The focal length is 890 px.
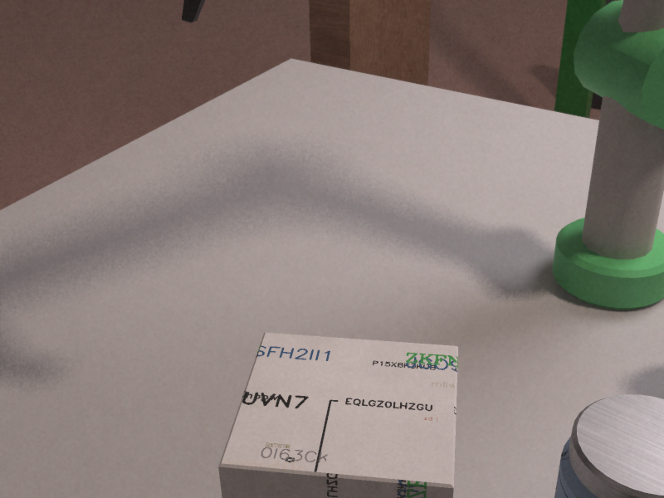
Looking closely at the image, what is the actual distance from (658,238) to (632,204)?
66 mm

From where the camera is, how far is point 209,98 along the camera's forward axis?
8.706 feet

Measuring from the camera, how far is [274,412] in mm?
299

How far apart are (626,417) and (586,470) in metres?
0.040

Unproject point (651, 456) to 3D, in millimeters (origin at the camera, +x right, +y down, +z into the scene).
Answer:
(144, 94, 400)

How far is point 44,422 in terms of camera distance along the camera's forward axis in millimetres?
575

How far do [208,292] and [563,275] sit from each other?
0.276 metres

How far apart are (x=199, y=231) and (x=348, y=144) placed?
223mm

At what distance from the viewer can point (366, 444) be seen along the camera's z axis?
285mm

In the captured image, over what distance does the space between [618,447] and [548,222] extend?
0.399 m

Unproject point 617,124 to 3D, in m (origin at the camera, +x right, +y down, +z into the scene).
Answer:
(0.199, -0.087, 0.617)

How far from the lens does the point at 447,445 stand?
11.19 inches

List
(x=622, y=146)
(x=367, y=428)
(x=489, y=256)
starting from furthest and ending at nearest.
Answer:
(x=489, y=256)
(x=622, y=146)
(x=367, y=428)

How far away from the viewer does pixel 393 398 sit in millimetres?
304

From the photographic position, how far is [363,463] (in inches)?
10.95

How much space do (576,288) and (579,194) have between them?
0.583ft

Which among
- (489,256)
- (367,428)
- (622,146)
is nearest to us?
(367,428)

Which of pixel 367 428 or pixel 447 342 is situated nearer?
pixel 367 428

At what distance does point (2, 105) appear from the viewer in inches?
103.68

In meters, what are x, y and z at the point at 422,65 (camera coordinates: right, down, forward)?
(0.201, -0.404, 1.958)

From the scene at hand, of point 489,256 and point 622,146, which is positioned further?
point 489,256

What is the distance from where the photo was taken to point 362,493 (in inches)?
10.88
